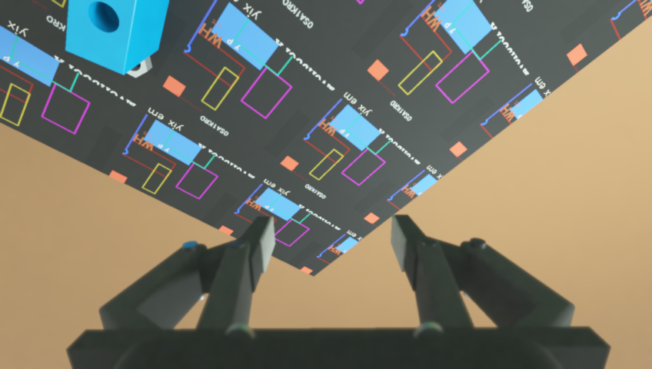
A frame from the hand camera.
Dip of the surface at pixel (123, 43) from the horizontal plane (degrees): 1°
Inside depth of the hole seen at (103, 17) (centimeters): 2.6 cm
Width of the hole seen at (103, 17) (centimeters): 2.0 cm
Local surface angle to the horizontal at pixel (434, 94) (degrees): 0°
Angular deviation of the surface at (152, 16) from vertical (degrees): 0°
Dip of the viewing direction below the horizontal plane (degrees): 53°
